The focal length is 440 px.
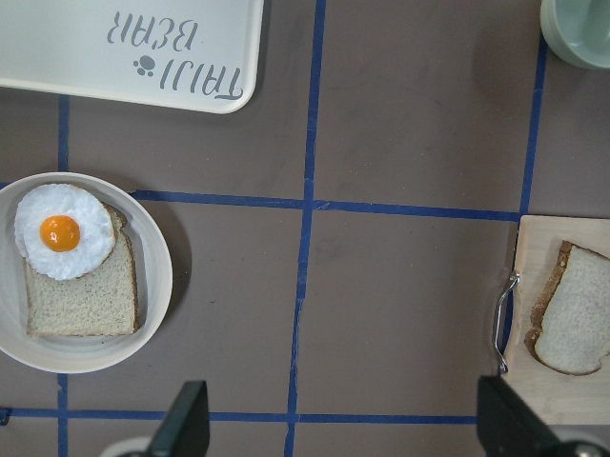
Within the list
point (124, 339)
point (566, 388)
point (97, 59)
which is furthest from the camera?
point (566, 388)

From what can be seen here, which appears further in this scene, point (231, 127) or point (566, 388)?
point (566, 388)

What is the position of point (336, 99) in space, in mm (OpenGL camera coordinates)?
(30, 131, -450)

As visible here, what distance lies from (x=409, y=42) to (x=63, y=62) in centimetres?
33.9

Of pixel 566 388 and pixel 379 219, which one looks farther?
pixel 566 388

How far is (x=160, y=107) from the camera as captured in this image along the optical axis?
0.44 meters

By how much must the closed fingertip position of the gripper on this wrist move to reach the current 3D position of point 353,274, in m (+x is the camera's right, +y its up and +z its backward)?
(0.038, 0.008, -0.316)

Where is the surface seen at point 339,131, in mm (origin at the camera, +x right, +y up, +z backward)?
(34, 99, -455)

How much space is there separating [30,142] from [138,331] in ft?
0.70

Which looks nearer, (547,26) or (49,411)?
(547,26)

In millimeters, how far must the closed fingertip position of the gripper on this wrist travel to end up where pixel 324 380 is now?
346

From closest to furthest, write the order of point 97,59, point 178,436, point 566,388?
point 178,436 → point 97,59 → point 566,388

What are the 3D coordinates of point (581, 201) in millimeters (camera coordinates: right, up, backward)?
(303, 30, -488)

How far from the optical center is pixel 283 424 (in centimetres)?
49.1

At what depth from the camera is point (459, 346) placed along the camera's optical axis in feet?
1.63

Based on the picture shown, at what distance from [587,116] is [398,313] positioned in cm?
29.4

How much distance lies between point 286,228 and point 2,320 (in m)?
0.29

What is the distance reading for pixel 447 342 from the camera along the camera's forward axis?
0.49 m

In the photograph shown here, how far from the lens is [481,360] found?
1.647ft

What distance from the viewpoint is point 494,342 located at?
49.9 centimetres

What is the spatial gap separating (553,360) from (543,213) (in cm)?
16.0

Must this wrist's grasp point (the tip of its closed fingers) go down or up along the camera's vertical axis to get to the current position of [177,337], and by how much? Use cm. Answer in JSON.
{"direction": "down", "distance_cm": 5.8}

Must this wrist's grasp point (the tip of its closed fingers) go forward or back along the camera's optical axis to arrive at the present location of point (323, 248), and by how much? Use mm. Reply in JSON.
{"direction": "forward", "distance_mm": 309}

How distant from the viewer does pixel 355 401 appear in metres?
0.49

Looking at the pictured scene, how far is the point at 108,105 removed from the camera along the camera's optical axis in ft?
1.42

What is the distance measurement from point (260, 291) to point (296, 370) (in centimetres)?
9.8

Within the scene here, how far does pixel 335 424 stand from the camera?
496mm
